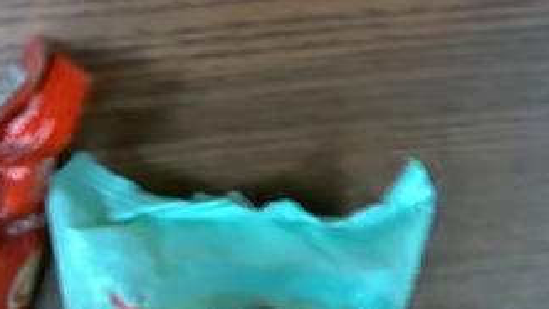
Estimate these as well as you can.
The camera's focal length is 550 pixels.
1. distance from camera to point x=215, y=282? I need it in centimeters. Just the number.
10.2
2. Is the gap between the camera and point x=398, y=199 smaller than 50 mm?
no
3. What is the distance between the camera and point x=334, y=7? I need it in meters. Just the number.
0.126
